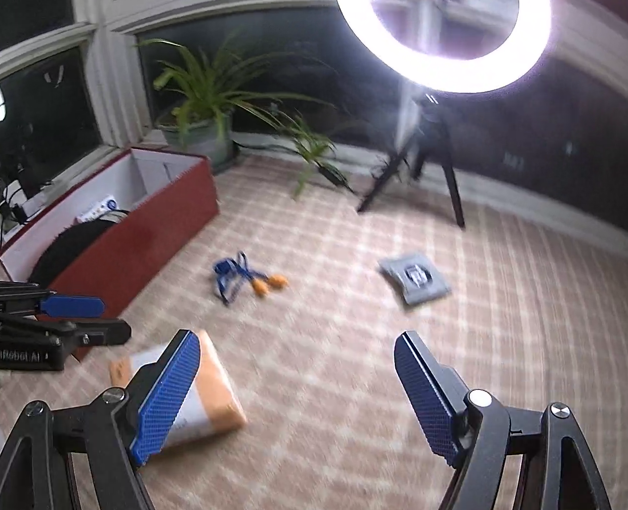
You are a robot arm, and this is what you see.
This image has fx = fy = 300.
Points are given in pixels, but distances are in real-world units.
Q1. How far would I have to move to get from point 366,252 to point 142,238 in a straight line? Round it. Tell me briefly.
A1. ~29 cm

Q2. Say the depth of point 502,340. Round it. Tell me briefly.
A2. Around 31 cm.

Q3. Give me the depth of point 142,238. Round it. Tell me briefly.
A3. Roughly 33 cm.

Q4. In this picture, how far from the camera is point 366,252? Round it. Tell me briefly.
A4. Depth: 41 cm.

